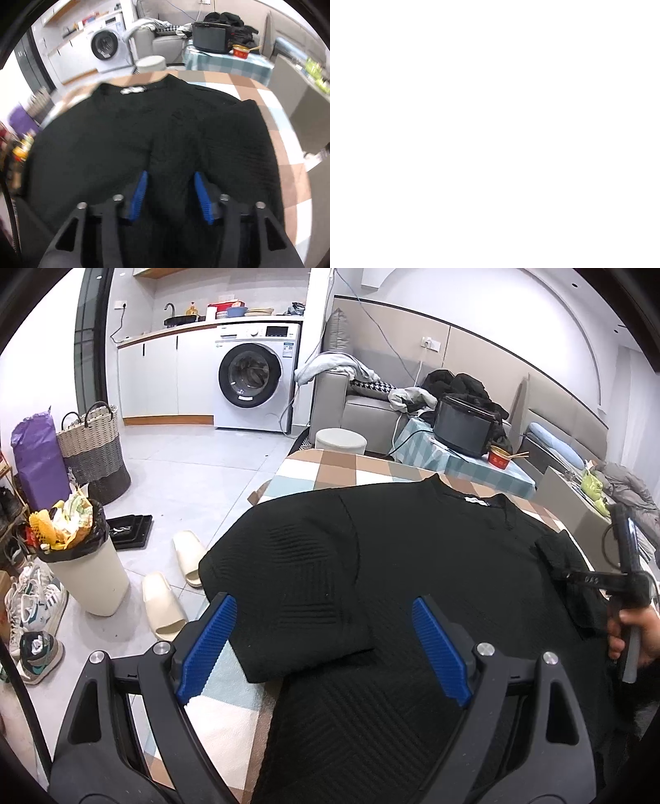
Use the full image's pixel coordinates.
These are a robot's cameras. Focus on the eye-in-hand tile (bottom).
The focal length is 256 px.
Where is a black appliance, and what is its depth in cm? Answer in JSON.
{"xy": [466, 429], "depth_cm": 89.2}
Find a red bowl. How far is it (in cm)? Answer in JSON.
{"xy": [501, 458], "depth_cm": 91.0}
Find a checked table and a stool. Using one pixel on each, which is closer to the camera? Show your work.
Checked table: at (325, 470), depth ≈ 42.7 cm
Stool: at (340, 441), depth ≈ 130.3 cm
Compare the depths: 42.7 < 130.3
Closer: checked table
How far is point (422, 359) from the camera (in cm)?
177.7
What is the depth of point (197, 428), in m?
1.796
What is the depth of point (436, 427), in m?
1.010
